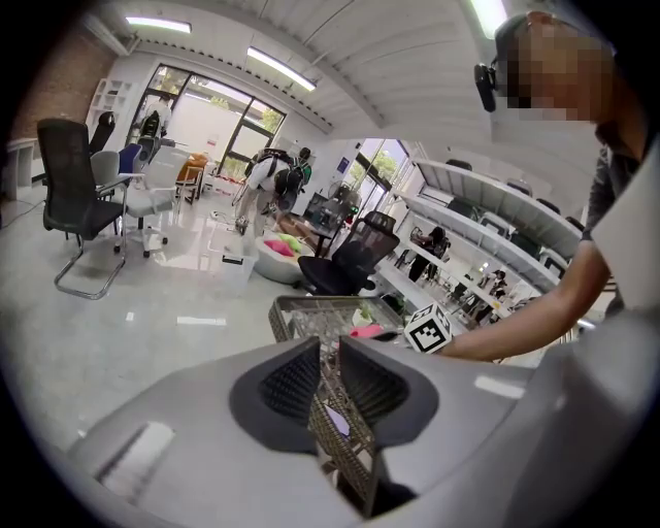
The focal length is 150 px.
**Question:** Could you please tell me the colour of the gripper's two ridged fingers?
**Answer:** Black

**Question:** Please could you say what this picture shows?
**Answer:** A fisheye view from a gripper shows a wire basket and a person's outstretched arm in a bright room with office chairs, shelves and people in the background.

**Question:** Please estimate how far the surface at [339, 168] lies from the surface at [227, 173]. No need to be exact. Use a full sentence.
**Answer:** The surface at [339, 168] and the surface at [227, 173] sit about 3.2 m from each other.

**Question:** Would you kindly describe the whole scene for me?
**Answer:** This is a bright indoor room with a shiny pale floor, large windows and long ceiling lights. Several office chairs stand around the room, with a few people in the background and white shelving on the right. In the foreground, a person reaches in beside a wire basket in front of the gripper.

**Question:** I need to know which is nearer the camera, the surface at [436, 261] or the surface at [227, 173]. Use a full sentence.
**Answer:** Looking at the surface at [436, 261] and the surface at [227, 173], the camera sits closer to the surface at [436, 261].

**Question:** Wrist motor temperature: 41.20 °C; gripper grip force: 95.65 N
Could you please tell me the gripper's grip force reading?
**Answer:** 95.65 N

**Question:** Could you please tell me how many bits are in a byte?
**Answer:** Eight bits

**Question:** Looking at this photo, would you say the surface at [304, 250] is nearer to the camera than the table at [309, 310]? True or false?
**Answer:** false

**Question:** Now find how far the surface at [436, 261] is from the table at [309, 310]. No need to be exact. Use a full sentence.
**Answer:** The table at [309, 310] and the surface at [436, 261] are 1.2 m apart.

